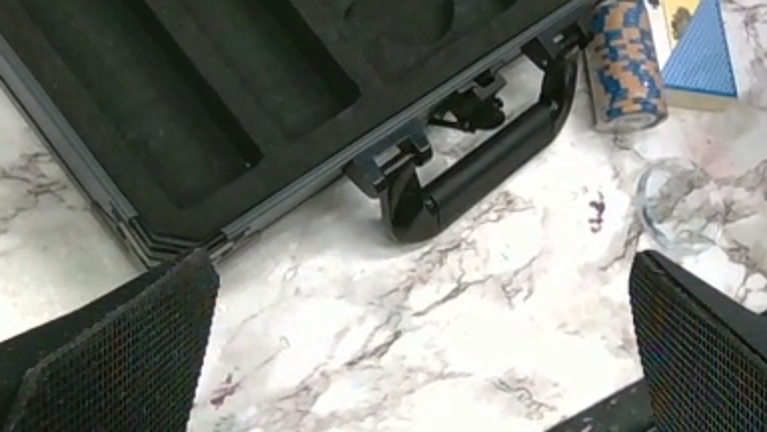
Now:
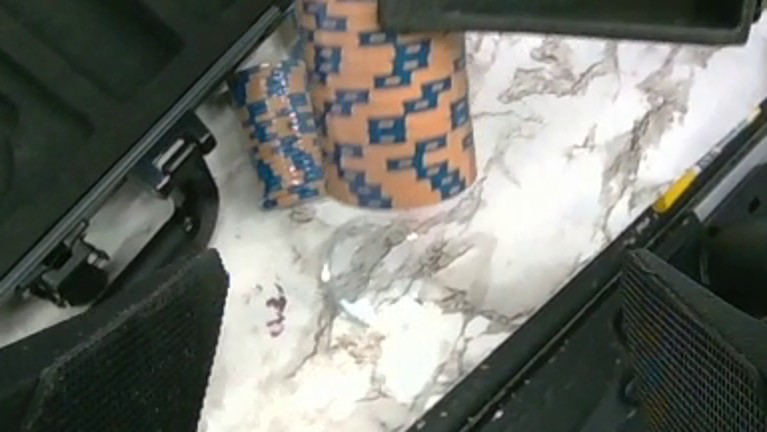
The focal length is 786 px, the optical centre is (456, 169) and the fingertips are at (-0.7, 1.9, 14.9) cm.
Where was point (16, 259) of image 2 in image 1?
[458, 70]
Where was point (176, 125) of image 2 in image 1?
[574, 12]
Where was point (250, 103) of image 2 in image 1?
[607, 30]
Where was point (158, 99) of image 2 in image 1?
out of view
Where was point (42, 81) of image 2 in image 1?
out of view
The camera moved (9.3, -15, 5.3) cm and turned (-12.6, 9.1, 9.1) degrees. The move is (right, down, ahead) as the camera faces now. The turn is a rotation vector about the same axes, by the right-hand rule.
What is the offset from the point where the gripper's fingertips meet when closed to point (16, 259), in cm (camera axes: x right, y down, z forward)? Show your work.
Same point in image 1: (458, 70)
Lens distortion: small
Corrected for the turn = (458, 70) rotated by (12.6, -9.1, -9.1) degrees = (297, -105)
Shift in y = -105 − 259 = -364 px
Pixels from centre = -105 − 169 = -274 px
Depth = (focal length × move down − pixels from centre × move ahead) ÷ shift = (786 × (-15) − (-274) × 5.3) ÷ (-364) = (-11790 − (-1452.2)) ÷ (-364) = -10337.8 ÷ (-364) = 28.4 cm
Right of the camera ≈ -16.1 cm
Down from the camera ≈ 3.3 cm
From the fingertips = (right, down, depth) − fingertips = (-16.1, 3.3, 28.4) − (-0.7, 1.9, 14.9) = (-15.4, 1.4, 13.5) cm
Is that point where the fingertips would close? no
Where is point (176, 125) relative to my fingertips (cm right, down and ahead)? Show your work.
Same point in image 1: (574, 12)
Lens distortion: small
Corrected for the turn = (574, 12) rotated by (12.6, -9.1, -9.1) degrees = (410, -185)
Shift in y = -185 − 125 = -310 px
Pixels from centre = -185 − 169 = -354 px
Depth = (focal length × move down − pixels from centre × move ahead) ÷ shift = (786 × (-15) − (-354) × 5.3) ÷ (-310) = (-11790 − (-1876.2)) ÷ (-310) = -9913.8 ÷ (-310) = 32.0 cm
Right of the camera = (x − centre x) × depth ÷ focal length = (176 − 456) × 32.0 ÷ 786 = -11.4 cm
Down from the camera = (y − centre y) × depth ÷ focal length = (125 − 169) × 32.0 ÷ 786 = -1.8 cm
From the fingertips = (right, down, depth) − fingertips = (-11.4, -1.8, 32.0) − (-0.7, 1.9, 14.9) = (-10.7, -3.7, 17.1) cm
Is that point where the fingertips would close? no
